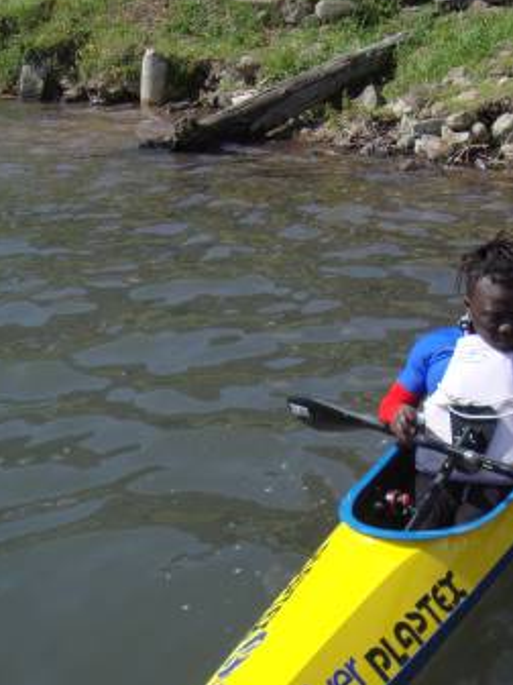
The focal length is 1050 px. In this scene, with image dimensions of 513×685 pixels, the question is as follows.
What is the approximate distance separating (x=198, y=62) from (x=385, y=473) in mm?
13285

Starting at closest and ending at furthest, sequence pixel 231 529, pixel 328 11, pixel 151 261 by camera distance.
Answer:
pixel 231 529, pixel 151 261, pixel 328 11

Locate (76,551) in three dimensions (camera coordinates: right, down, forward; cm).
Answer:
(-92, 107, 536)

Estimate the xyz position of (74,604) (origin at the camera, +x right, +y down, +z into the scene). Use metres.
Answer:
(-0.87, 1.24, 4.96)

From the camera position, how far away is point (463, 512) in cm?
481

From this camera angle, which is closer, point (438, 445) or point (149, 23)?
point (438, 445)

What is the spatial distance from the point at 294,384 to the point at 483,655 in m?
2.87

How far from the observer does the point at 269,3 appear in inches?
702

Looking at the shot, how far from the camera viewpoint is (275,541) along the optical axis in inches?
211

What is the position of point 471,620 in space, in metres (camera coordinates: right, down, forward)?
(0.98, 1.26, 4.68)

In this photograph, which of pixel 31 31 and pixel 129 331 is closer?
pixel 129 331

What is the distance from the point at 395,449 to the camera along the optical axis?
16.2ft

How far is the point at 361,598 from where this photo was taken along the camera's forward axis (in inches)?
158

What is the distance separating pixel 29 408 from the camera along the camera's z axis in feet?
22.5

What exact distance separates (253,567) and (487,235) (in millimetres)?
5616

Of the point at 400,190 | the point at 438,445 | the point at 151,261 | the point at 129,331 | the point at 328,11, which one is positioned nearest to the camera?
the point at 438,445

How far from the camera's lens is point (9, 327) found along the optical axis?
8.23m

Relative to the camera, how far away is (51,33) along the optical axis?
2002 cm

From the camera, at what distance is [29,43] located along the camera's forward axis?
20.0 metres

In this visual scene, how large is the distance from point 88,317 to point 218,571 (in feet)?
12.2

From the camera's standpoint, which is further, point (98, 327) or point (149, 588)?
point (98, 327)

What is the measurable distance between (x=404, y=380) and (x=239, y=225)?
19.4 feet

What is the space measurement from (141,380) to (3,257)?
3.33m
